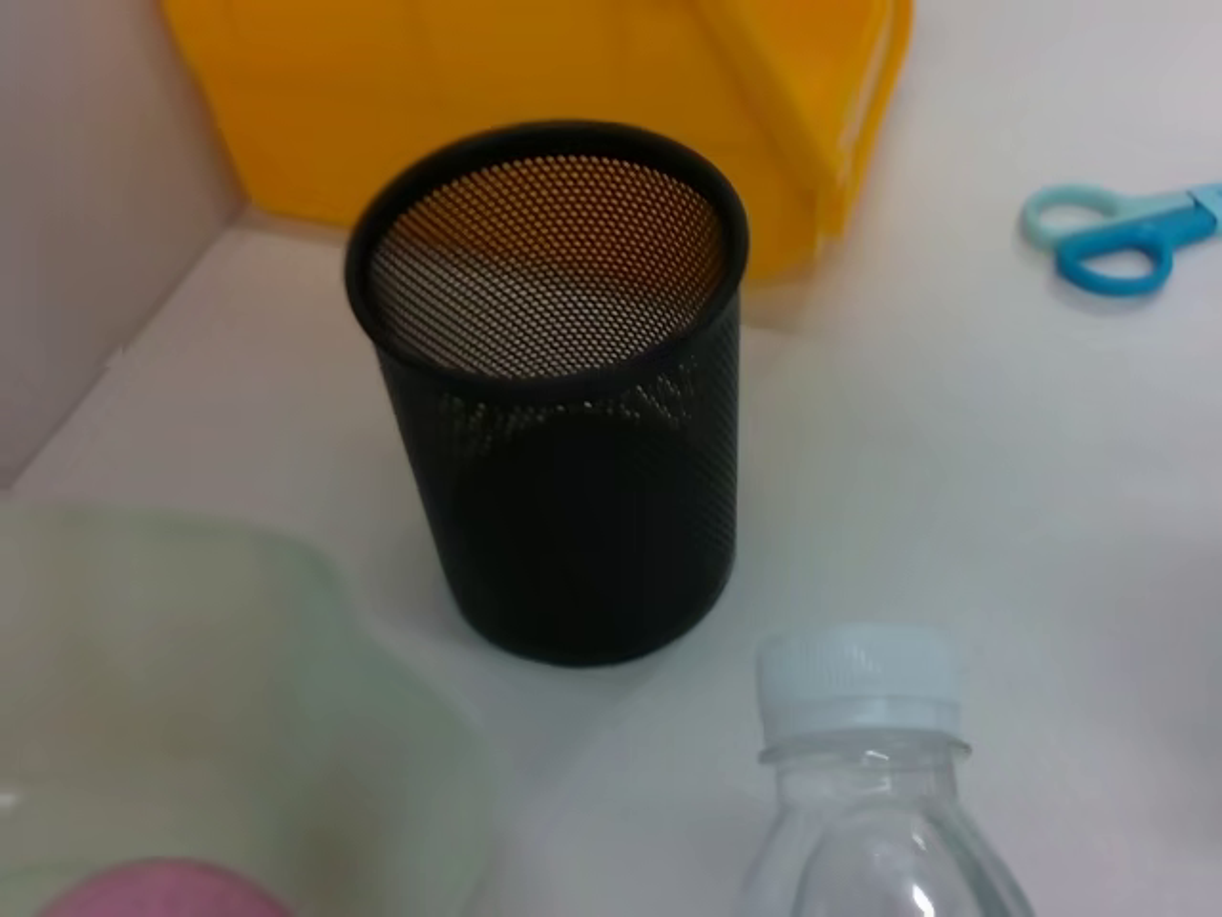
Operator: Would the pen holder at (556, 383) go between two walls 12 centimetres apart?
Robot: yep
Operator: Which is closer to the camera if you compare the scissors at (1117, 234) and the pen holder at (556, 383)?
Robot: the pen holder
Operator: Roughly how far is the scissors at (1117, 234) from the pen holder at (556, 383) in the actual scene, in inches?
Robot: 9.3 inches
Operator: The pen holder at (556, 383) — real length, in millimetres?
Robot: 128 millimetres
